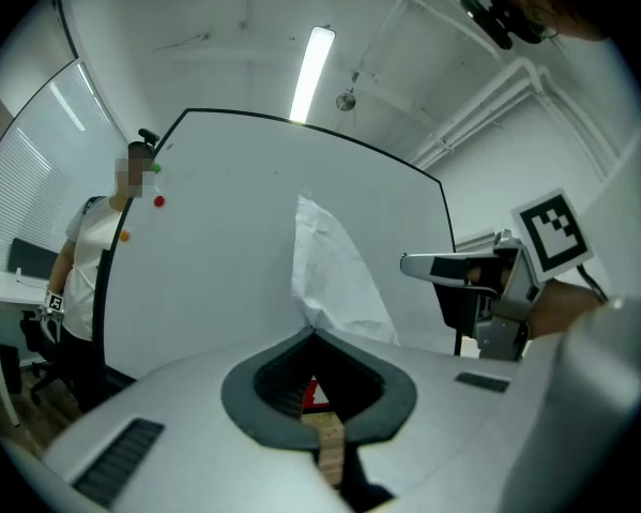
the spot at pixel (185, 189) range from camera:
0.33 metres
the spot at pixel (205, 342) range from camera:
0.29 metres
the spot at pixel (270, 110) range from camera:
1.92 metres
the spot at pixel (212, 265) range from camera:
0.32 metres
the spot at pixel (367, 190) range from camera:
0.51 metres
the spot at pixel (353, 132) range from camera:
2.17 metres
